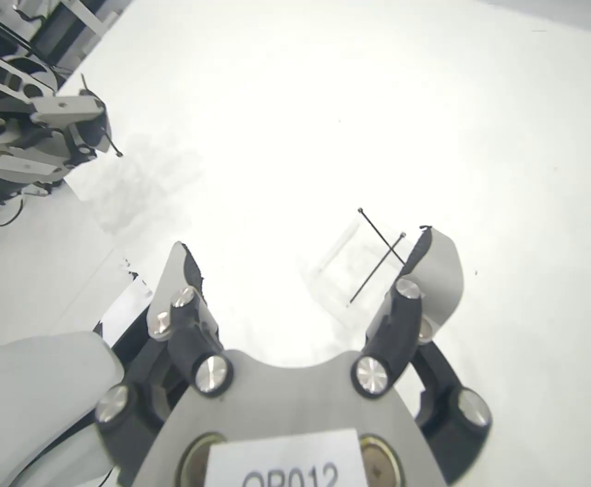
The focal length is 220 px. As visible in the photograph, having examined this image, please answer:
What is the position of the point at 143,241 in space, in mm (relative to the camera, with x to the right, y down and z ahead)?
(-244, 12, 324)

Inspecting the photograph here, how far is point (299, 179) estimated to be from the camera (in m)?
0.28

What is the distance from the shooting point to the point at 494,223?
223 millimetres

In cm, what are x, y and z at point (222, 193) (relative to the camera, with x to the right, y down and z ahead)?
(-11.1, -6.1, 30.6)

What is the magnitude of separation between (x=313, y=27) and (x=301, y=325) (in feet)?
1.41

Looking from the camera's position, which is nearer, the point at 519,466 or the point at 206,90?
the point at 519,466

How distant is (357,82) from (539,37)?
205mm

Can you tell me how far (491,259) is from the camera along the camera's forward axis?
21.9 centimetres

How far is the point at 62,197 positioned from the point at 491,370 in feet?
7.40

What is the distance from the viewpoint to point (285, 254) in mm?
270

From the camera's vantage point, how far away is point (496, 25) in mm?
250

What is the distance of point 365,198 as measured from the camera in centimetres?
25.8

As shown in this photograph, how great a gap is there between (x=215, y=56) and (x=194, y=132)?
0.14 metres

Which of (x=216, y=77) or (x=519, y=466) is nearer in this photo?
(x=519, y=466)

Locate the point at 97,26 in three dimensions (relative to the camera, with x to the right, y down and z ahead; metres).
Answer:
(-1.034, -1.066, 1.033)

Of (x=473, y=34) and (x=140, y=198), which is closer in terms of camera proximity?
(x=473, y=34)

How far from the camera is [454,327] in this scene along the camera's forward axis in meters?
0.22

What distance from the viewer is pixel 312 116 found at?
29.2 cm

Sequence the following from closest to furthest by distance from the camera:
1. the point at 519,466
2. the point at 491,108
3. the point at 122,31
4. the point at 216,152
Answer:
the point at 519,466
the point at 491,108
the point at 216,152
the point at 122,31

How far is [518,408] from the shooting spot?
194mm

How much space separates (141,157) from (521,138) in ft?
1.74

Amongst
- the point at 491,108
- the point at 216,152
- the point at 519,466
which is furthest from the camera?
the point at 216,152

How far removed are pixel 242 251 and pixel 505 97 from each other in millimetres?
362
